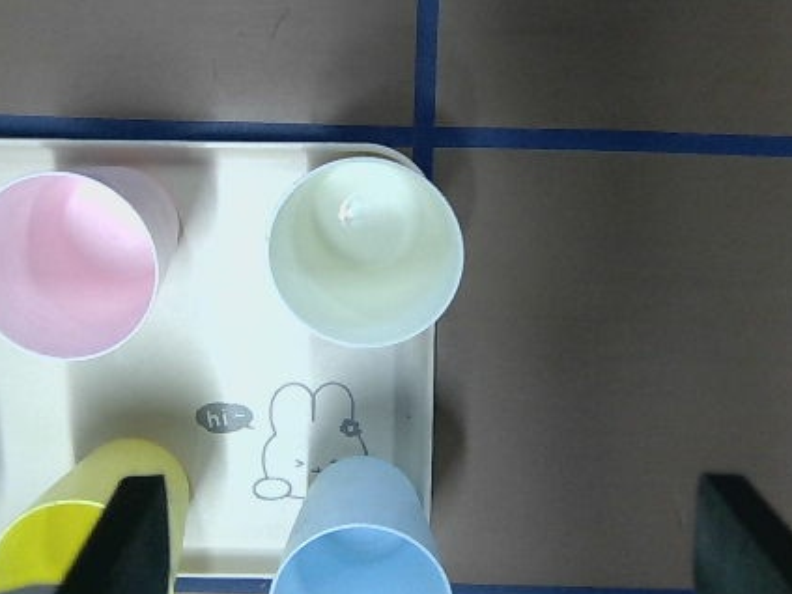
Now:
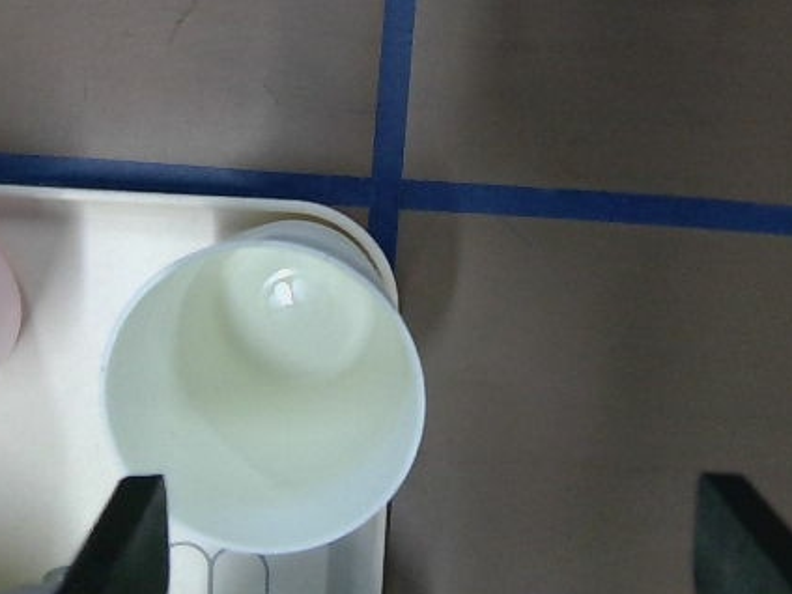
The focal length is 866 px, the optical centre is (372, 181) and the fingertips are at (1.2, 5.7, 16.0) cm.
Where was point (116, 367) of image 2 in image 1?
[272, 244]
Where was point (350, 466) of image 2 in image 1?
[412, 307]
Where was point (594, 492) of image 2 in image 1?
[577, 337]
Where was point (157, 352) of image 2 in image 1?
[287, 240]
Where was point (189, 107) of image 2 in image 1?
[287, 83]
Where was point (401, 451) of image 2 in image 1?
[447, 290]
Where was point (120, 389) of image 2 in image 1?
[275, 259]
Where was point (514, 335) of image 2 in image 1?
[517, 230]
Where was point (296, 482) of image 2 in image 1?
[378, 319]
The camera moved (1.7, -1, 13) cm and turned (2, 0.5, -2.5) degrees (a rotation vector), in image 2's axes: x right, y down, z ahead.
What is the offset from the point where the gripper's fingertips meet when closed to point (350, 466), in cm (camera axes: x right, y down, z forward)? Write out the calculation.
Same point in image 1: (412, 307)
Lens distortion: small
Corrected for the turn = (412, 307) rotated by (-2, -0.5, 2.5) degrees = (398, 339)
Disparity in y = 339 − 466 = -127 px
Pixels from centre = 339 − 181 = 158 px
Depth = (focal length × move down − pixels from centre × move ahead) / disparity = (866 × (-1) − 158 × 13) / (-127) = (-866 − 2054) / (-127) = -2920 / (-127) = 23.0 cm
Right of the camera = (x − centre x) × depth / focal length = (350 − 372) × 23.0 / 866 = -0.6 cm
Down from the camera = (y − centre y) × depth / focal length = (466 − 181) × 23.0 / 866 = 7.6 cm
From the fingertips = (right, down, depth) − fingertips = (-0.6, 7.6, 23.0) − (1.2, 5.7, 16.0) = (-1.8, 1.9, 7.0) cm
Between the fingers? no
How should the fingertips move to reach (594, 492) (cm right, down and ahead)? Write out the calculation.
Same point in image 1: (577, 337)
Lens distortion: small
Corrected for the turn = (577, 337) rotated by (-2, -0.5, 2.5) degrees = (563, 377)
Disparity in y = 377 − 492 = -115 px
Pixels from centre = 377 − 181 = 196 px
Depth = (focal length × move down − pixels from centre × move ahead) / disparity = (866 × (-1) − 196 × 13) / (-115) = (-866 − 2548) / (-115) = -3414 / (-115) = 29.7 cm
Right of the camera = (x − centre x) × depth / focal length = (594 − 372) × 29.7 / 866 = 7.6 cm
Down from the camera = (y − centre y) × depth / focal length = (492 − 181) × 29.7 / 866 = 10.7 cm
From the fingertips = (right, down, depth) − fingertips = (7.6, 10.7, 29.7) − (1.2, 5.7, 16.0) = (6.4, 5.0, 13.7) cm
Between the fingers? no
